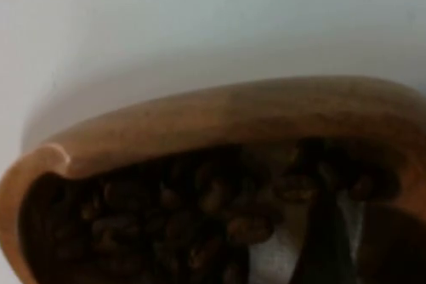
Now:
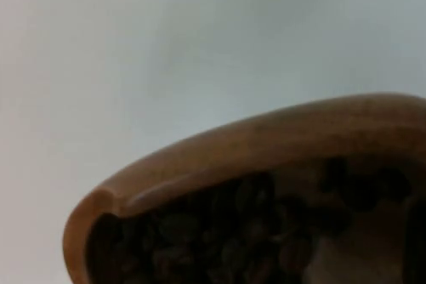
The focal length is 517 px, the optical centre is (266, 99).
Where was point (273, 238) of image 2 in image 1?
moved
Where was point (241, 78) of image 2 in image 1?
[369, 21]
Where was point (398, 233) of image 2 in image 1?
moved
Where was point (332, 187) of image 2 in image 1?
moved
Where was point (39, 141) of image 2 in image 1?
out of view
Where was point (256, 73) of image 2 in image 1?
[412, 4]
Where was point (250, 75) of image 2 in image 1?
[395, 10]
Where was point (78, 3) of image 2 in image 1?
out of view
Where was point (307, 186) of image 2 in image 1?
moved
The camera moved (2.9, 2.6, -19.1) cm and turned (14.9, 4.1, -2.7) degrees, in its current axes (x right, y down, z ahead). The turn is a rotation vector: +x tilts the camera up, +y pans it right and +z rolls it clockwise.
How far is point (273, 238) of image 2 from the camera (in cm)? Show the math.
In image 1: it moved, so can't triangulate
Estimated depth ≈ 12.2 cm
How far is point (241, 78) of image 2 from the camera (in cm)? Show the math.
In image 1: (369, 21)
Lens distortion: small
Corrected for the turn = (369, 21) rotated by (-14.9, -4.1, 2.7) degrees = (331, 160)
Disparity in x = 331 − 241 = 90 px
Pixels from centre = 331 − 266 = 65 px
Depth = (focal length × move right − pixels from centre × move ahead) / disparity = (517 × 2.9 − 65 × (-19.1)) / 90 = (1499.3 − (-1241.5)) / 90 = 2740.8 / 90 = 30.5 cm
